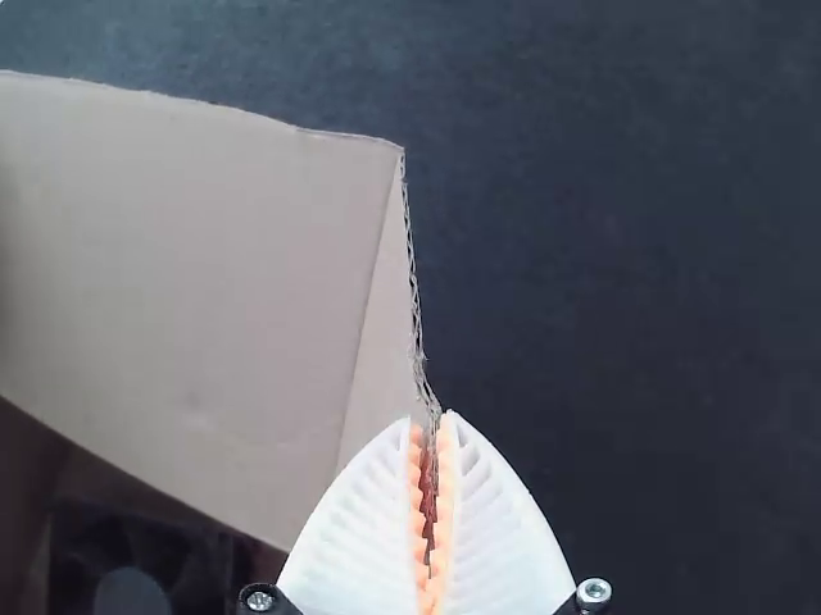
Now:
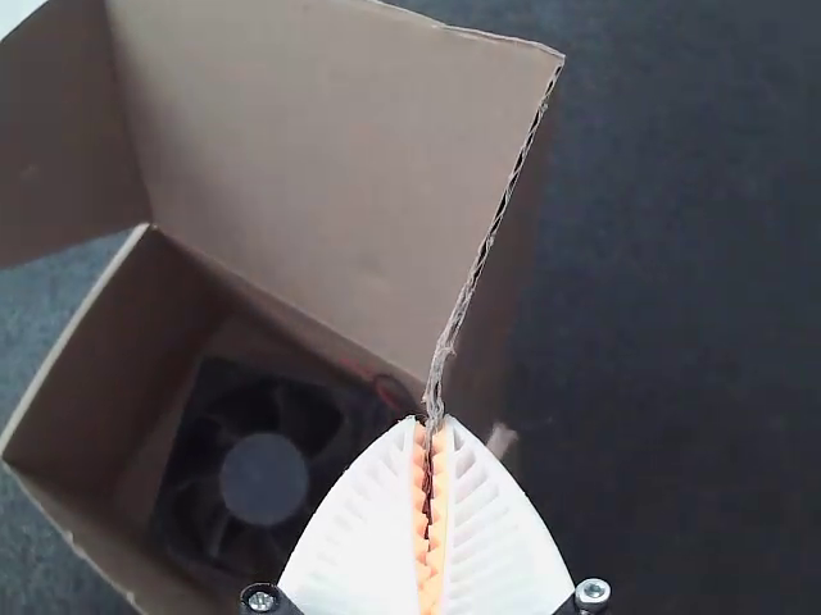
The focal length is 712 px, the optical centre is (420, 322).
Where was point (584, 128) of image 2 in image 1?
[430, 181]
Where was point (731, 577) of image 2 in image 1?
out of view
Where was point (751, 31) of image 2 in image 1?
[622, 37]
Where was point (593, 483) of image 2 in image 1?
hidden
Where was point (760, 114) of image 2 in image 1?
[633, 136]
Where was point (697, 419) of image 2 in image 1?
[570, 500]
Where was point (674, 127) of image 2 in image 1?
[532, 166]
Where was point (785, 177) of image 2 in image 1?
[664, 208]
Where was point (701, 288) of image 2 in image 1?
[567, 353]
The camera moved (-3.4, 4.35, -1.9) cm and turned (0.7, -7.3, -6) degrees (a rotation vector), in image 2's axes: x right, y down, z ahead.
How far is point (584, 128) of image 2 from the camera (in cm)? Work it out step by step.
In image 1: (430, 181)
Lens distortion: too large to triangulate
Depth by eye ≈ 37.3 cm
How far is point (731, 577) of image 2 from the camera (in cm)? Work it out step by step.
In image 1: out of view, so can't triangulate
Depth by eye ≈ 26.4 cm
